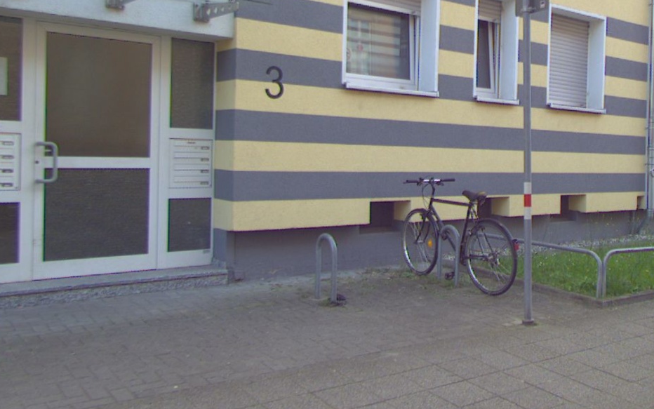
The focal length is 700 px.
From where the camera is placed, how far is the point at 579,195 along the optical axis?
9.67 metres

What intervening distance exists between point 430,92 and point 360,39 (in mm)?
992

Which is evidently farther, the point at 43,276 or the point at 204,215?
the point at 204,215

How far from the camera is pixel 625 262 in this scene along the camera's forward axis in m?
7.04

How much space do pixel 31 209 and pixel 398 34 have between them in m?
4.37

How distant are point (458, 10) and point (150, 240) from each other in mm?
4195

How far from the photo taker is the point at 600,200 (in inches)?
381

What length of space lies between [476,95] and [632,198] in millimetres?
3580

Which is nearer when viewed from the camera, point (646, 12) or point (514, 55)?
point (514, 55)

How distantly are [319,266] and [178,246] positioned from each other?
1.50 metres

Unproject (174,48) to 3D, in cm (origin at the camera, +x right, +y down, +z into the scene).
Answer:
(-142, -144, 693)

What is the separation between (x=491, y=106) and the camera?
8.37m

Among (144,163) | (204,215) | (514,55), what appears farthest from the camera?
(514,55)

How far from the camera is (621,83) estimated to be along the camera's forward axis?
976cm

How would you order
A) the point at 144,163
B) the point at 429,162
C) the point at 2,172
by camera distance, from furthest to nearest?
1. the point at 429,162
2. the point at 144,163
3. the point at 2,172

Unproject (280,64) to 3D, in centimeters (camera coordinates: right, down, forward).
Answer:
(-43, -131, 689)

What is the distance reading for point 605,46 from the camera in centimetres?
953

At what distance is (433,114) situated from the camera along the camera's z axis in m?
7.98

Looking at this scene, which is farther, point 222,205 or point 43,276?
point 222,205

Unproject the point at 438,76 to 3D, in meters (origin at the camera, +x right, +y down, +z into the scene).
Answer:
(1.29, -1.43, 7.96)

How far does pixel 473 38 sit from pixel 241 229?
3.53 metres

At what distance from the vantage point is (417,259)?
7451 mm

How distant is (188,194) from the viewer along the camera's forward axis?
703 centimetres
